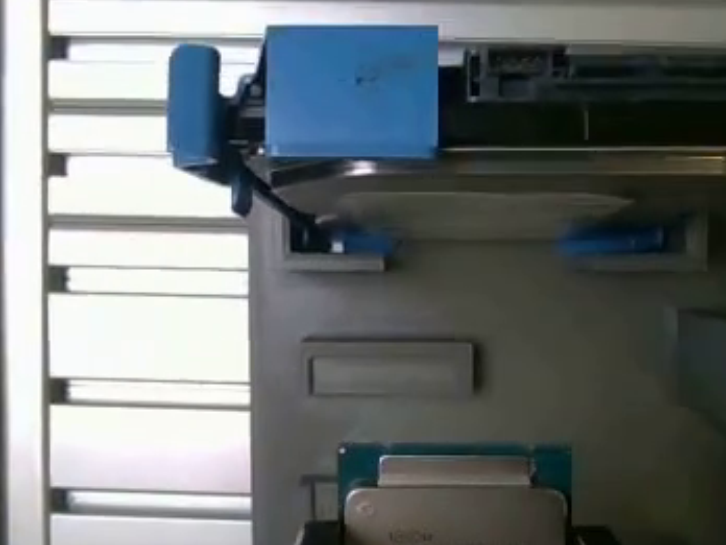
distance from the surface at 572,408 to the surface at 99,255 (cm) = 17.1
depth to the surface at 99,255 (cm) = 28.9
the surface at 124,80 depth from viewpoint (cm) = 28.8
